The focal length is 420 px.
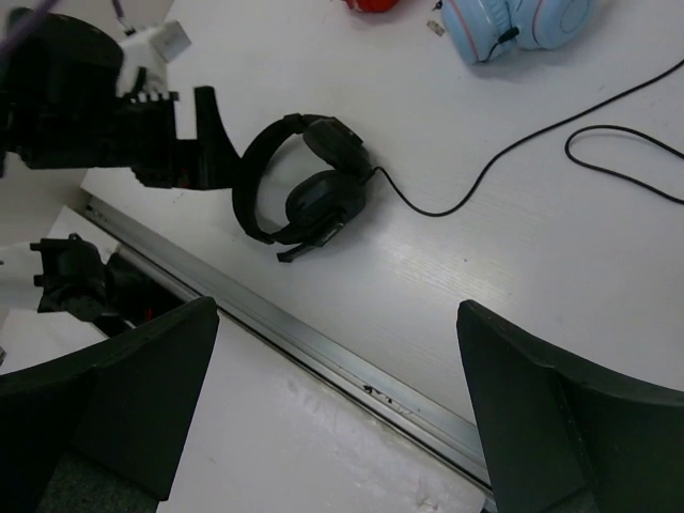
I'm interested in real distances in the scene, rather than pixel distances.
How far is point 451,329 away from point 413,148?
206mm

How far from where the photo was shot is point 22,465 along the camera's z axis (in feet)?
0.208

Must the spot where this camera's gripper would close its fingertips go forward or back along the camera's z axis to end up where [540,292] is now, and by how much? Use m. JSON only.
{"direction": "forward", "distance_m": 0.232}

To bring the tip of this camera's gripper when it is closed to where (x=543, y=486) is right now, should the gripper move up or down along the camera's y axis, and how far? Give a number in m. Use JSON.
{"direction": "down", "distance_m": 0.027}

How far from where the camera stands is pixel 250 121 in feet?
1.968

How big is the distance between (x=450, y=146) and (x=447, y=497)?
345 mm

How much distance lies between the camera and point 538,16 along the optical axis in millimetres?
381

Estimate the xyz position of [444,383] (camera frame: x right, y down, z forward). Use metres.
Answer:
(0.088, 0.124, 0.399)

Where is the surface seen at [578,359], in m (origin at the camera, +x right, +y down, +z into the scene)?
(0.050, 0.023, 0.092)

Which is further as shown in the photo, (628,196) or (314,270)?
(314,270)

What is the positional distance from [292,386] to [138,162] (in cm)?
27.7

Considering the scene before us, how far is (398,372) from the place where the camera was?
1.383 feet

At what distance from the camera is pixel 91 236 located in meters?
0.690

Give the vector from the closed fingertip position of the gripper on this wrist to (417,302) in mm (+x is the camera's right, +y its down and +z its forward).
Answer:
(73, 32, 281)

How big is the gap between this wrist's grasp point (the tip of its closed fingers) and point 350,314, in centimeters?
31.4

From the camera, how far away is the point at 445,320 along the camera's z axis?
0.413m

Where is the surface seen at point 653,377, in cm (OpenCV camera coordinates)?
(24.1, 9.9, 33.0)

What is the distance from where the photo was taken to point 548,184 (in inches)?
15.76

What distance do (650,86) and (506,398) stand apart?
0.412m

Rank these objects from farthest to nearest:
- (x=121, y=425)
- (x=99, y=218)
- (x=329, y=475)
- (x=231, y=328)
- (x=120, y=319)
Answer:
(x=99, y=218) → (x=120, y=319) → (x=231, y=328) → (x=329, y=475) → (x=121, y=425)

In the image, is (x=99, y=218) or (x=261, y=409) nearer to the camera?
(x=261, y=409)

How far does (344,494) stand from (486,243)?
0.938 feet

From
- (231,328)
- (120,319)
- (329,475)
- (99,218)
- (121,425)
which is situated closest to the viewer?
(121,425)

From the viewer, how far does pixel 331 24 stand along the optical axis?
1.891 ft

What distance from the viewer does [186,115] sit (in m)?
0.669

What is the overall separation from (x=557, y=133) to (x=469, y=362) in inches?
13.98
